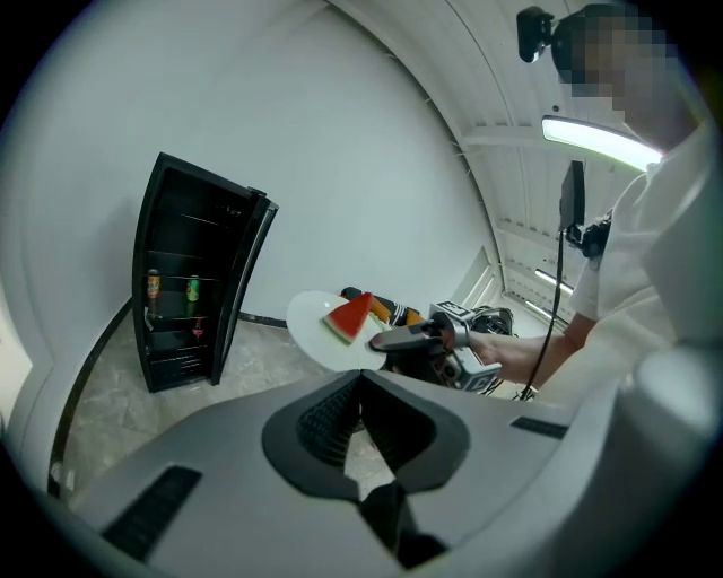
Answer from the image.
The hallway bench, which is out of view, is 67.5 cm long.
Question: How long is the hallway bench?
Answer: 67.5 cm

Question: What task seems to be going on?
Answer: Handling a plate of food with a gripper

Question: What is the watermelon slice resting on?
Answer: A white plate

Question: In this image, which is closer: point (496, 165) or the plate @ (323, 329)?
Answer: The plate @ (323, 329), it seems.

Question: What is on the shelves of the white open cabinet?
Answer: The cabinet is black, not white; it holds a few cans or bottles

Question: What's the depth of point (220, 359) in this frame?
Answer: 0.701 m from the camera.

